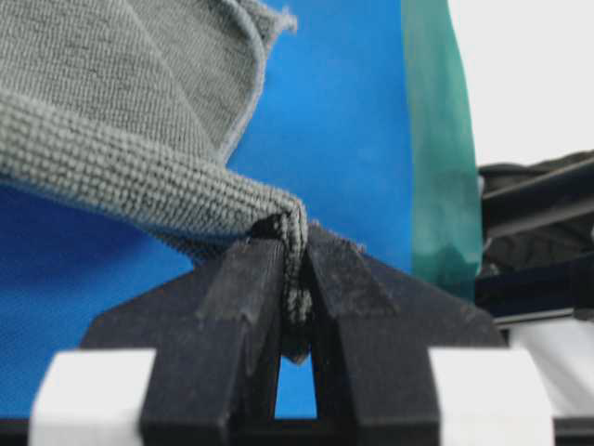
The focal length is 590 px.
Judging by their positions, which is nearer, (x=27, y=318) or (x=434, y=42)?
(x=27, y=318)

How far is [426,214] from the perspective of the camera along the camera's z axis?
283 mm

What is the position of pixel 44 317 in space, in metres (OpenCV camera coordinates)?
(-0.074, 0.030, 0.181)

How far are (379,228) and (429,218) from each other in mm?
32

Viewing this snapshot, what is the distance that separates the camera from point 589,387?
326 mm

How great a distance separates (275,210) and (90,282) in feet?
0.262

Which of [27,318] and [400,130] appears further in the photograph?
[400,130]

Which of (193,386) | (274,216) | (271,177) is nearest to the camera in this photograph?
(193,386)

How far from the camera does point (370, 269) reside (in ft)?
0.347

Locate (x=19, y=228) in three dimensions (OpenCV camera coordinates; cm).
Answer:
(-8.2, 0.3, 18.1)

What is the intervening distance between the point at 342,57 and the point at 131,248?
141 mm

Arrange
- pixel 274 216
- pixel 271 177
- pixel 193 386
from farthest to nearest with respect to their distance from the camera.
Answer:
pixel 271 177 > pixel 274 216 > pixel 193 386

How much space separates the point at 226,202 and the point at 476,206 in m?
0.191

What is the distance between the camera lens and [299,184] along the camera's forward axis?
9.75 inches

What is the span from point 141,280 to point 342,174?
104mm

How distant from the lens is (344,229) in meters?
0.255

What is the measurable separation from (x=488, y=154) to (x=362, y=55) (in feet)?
0.312

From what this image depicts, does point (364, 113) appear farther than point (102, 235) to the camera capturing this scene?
Yes

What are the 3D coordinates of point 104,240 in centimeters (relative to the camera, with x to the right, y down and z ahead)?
(-6.0, 0.7, 19.5)

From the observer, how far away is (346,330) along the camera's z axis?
0.259 feet

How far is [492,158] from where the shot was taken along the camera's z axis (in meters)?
0.326

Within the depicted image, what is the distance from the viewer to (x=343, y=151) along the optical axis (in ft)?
0.870

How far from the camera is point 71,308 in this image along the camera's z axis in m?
0.187
